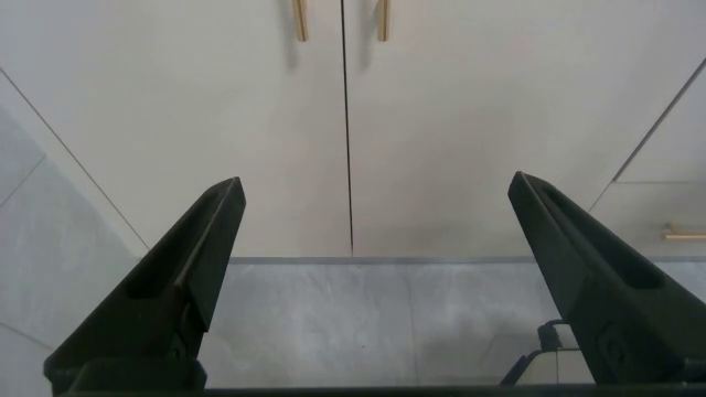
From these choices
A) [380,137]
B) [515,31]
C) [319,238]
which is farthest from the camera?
[319,238]

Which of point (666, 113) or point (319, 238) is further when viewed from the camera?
point (319, 238)

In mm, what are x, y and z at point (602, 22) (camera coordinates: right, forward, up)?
(235, 342, 170)

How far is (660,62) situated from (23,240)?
2.441 ft

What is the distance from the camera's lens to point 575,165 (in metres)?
0.487

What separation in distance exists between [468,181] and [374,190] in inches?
5.25

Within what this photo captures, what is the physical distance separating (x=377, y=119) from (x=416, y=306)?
1.403 ft

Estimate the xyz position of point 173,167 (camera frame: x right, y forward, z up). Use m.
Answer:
(-0.241, 0.480, 0.046)

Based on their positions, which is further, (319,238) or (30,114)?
(319,238)

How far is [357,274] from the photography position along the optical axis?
2.475 feet

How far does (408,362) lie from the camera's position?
66.4 cm

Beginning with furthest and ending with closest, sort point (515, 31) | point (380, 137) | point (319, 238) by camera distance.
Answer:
point (319, 238) > point (380, 137) > point (515, 31)

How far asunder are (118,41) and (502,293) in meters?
0.735

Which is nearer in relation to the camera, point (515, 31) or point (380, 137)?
point (515, 31)

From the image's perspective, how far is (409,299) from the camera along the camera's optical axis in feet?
2.382

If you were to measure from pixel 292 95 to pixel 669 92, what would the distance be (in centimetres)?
41.8

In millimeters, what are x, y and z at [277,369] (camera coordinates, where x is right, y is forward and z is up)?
(-140, 654, -304)

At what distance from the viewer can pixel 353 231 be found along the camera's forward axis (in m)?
0.609

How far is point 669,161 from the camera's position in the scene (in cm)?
48.3

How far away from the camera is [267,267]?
0.766m

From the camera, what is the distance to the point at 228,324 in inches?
27.49

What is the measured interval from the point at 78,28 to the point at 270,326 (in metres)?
0.550

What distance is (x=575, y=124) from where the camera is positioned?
0.435 meters
